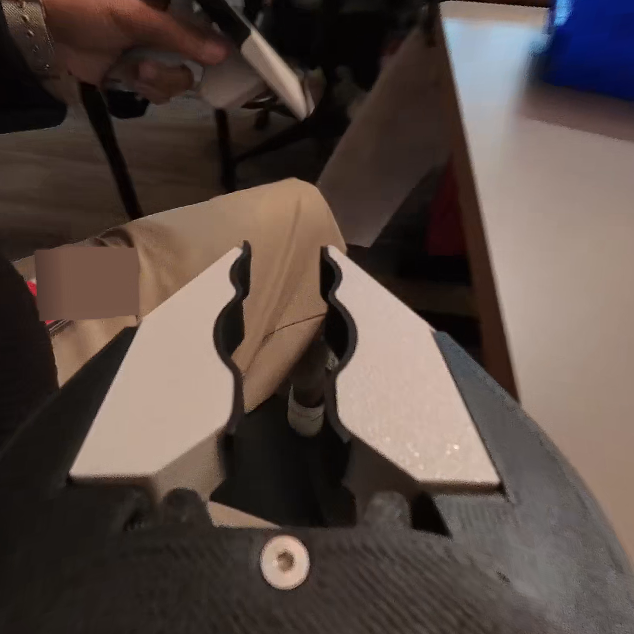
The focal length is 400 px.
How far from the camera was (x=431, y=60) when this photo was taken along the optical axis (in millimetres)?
688

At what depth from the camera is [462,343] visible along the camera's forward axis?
1.064 m

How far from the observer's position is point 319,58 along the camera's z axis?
37.63 inches

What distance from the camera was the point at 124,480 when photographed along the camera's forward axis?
0.063m

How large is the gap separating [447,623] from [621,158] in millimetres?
431

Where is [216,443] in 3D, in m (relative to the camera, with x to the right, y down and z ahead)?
(-0.018, 0.021, 0.070)

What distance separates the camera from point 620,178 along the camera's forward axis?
343mm

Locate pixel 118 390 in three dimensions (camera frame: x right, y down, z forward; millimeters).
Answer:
(-39, 14, 76)

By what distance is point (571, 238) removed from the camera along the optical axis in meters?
0.297

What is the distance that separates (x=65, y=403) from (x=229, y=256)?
61mm

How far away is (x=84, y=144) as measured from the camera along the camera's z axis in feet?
4.717

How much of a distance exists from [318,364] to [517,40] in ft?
1.591

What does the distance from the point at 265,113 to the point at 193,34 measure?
1.443 meters

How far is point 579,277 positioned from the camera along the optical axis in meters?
0.276

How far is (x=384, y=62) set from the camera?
0.976 metres

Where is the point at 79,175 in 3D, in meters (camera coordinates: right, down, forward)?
(-0.856, -0.509, 1.340)
